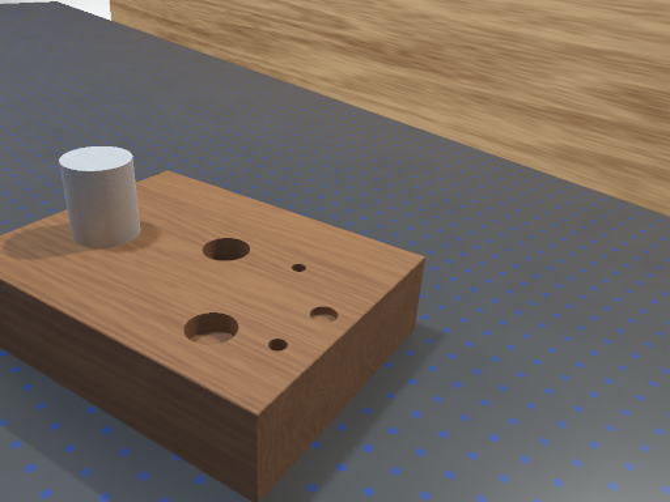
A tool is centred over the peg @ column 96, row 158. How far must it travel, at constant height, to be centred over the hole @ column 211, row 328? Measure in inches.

Approximately 4.2 inches.

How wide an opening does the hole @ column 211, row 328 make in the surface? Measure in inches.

Approximately 0.9 inches.

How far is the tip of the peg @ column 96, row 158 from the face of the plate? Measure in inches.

Approximately 1.7 inches.

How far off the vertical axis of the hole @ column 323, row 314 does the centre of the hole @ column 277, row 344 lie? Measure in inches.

Approximately 1.2 inches.

